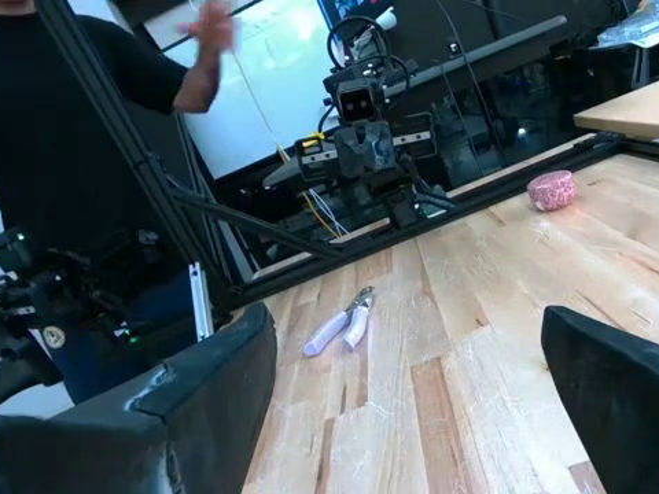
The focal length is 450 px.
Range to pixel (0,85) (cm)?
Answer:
around 78.0 cm
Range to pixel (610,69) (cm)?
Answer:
around 230.0 cm
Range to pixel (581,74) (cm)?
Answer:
around 258.8 cm
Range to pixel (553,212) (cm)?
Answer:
around 60.1 cm
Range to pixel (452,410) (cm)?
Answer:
around 34.6 cm
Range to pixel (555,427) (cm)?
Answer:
around 28.7 cm
